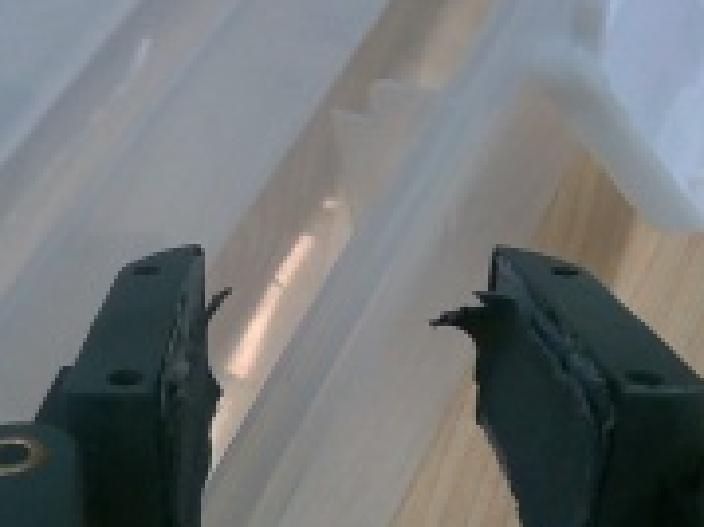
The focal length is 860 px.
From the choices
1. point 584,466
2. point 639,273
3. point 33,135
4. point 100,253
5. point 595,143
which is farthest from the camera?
point 33,135

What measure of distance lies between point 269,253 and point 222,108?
0.059 meters

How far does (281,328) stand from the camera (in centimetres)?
22.2

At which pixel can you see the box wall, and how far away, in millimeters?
(296, 253), 235 millimeters

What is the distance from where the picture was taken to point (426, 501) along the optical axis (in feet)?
0.631

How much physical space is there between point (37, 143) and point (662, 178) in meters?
0.191

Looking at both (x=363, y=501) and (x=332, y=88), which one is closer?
(x=363, y=501)

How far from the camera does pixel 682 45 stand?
171mm

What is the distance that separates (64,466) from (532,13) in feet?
0.338

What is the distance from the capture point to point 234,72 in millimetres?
276

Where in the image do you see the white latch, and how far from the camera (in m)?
(690, 57), 0.172 m

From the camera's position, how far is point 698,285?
21.7 centimetres

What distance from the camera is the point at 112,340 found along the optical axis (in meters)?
0.085

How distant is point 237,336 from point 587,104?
11.3 cm

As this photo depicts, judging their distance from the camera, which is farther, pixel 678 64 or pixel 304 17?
pixel 304 17

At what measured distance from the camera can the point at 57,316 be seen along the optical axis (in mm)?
231

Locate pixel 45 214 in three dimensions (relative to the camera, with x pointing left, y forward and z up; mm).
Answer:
(92, 252, 15)

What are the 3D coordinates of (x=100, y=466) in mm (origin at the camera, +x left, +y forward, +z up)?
(23, 76, -19)

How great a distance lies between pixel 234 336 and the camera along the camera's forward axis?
0.222m
